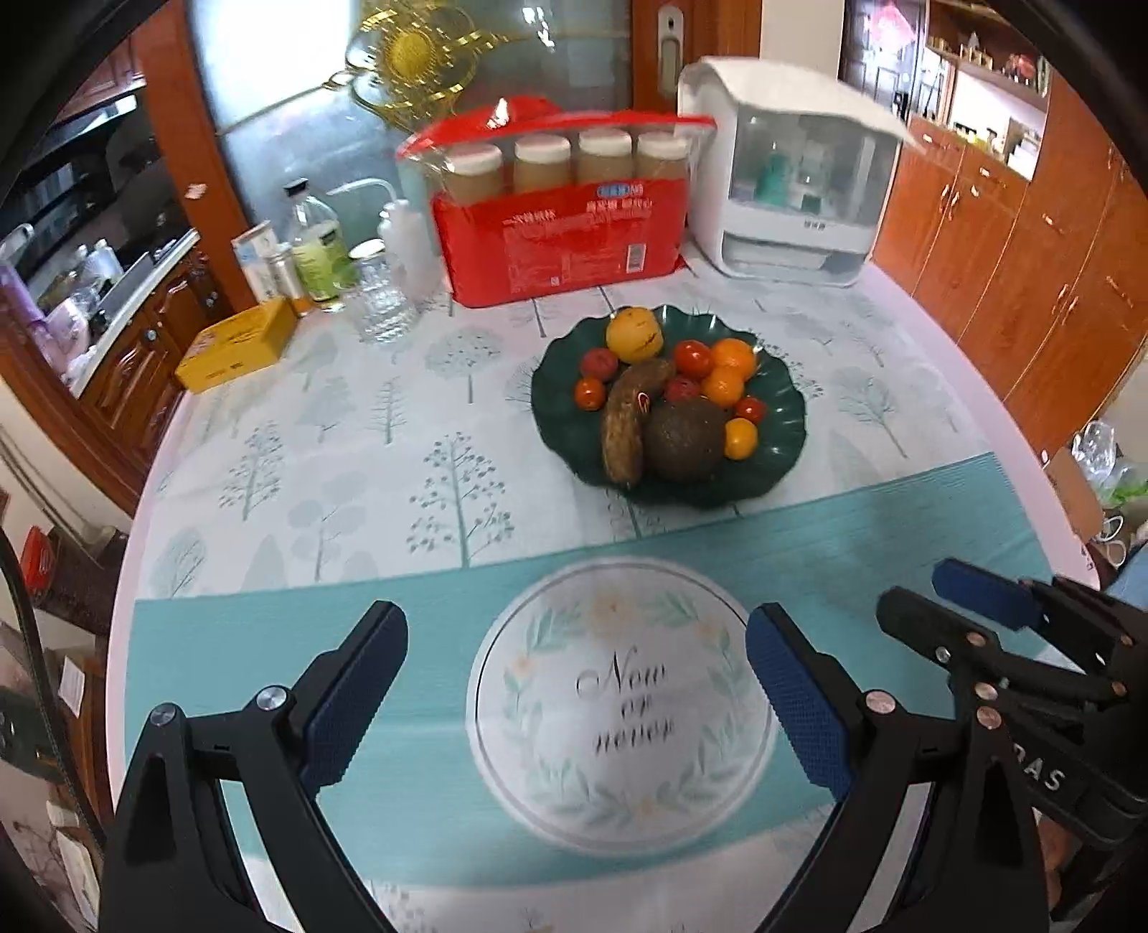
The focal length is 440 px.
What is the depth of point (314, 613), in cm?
29.4
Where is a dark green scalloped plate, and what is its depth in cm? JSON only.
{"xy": [567, 429], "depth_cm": 36.0}
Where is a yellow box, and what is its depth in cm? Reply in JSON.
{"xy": [249, 341], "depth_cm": 43.7}
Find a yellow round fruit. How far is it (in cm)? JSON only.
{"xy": [631, 335], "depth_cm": 38.0}
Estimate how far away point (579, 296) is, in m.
0.497
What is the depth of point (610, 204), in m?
0.401
